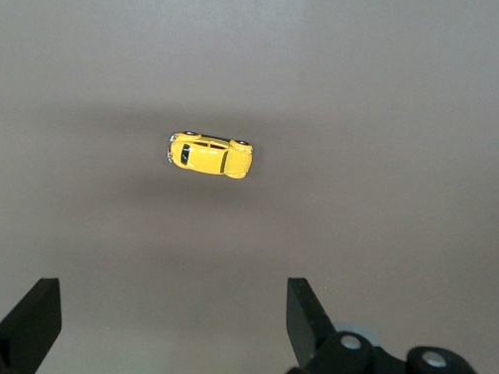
How far must the end effector move forward until its tips are level with the yellow beetle car? Answer in mm.
314
Before approaching the yellow beetle car, how far must I move horizontally and vertically to be lined up? Answer in mm. Positive means right and down.
(+24, -16)
